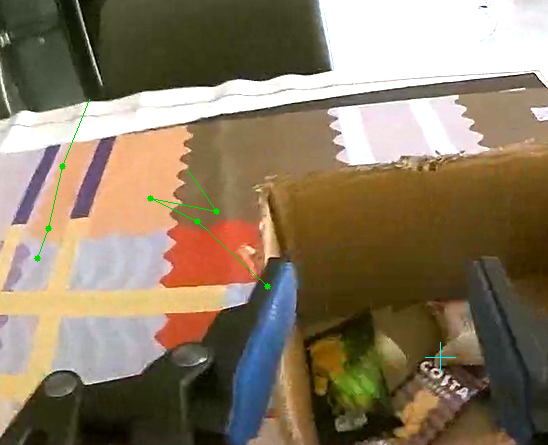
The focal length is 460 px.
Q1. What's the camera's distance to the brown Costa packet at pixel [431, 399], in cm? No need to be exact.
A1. 26 centimeters.

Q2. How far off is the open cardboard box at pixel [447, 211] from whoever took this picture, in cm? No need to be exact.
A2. 25 centimeters.

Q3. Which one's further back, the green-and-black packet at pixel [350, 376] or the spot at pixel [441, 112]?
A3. The spot at pixel [441, 112].

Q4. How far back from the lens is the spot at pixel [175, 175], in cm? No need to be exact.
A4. 48 centimeters.

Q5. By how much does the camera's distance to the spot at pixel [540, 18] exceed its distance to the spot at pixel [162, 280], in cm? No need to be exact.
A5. 177 centimeters.

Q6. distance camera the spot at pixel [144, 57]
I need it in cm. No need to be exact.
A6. 67 centimeters.

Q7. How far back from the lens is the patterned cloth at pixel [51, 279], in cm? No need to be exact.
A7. 41 centimeters.

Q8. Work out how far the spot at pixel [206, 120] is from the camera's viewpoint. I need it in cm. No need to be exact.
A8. 55 centimeters.

